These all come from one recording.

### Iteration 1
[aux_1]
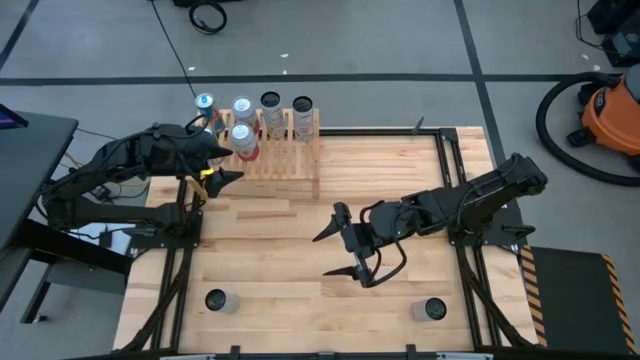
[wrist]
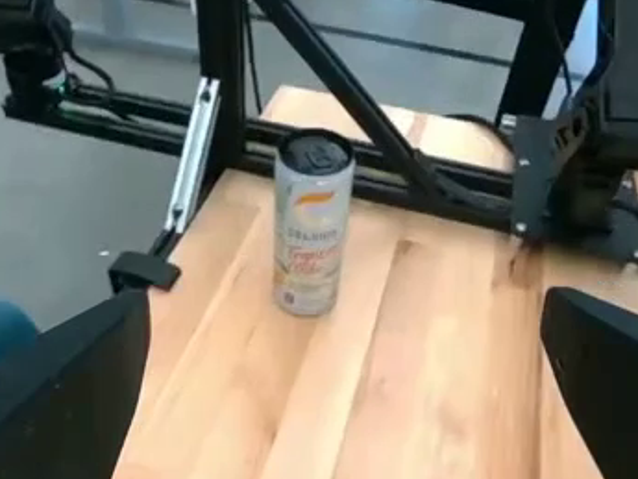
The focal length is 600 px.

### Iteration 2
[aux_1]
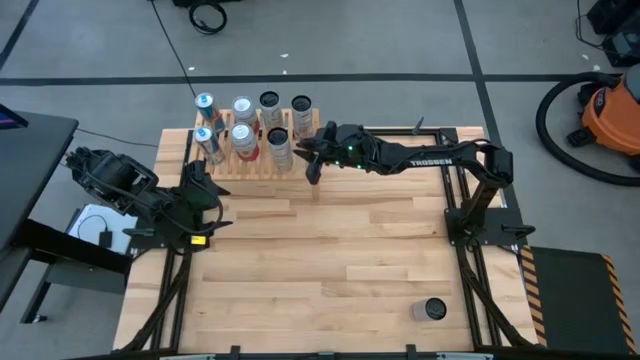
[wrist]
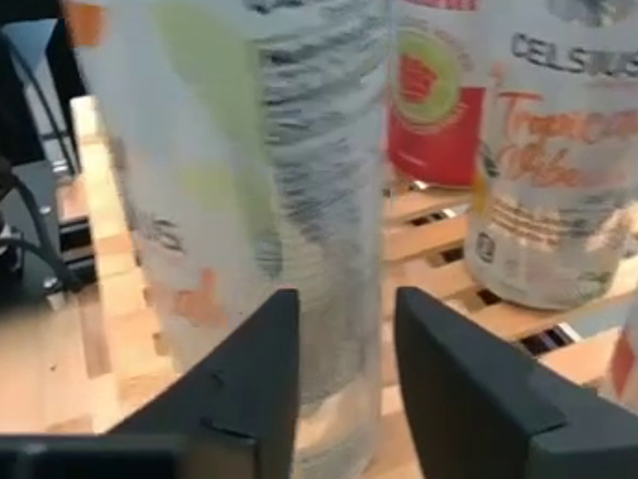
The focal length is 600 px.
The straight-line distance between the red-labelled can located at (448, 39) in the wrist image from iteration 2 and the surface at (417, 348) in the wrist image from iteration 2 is 18.1 cm.
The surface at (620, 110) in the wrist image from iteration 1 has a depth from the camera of 49.3 cm.
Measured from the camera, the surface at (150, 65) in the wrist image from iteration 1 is 232.3 cm away.
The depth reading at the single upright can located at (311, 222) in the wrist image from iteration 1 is 43.3 cm.
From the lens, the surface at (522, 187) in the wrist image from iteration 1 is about 61.7 cm away.
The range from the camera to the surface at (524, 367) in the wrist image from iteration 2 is 7.5 cm.
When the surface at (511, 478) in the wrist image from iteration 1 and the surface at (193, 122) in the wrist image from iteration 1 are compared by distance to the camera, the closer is the surface at (511, 478) in the wrist image from iteration 1.
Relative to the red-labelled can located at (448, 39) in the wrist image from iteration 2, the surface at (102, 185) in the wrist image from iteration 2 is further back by 6.7 cm.
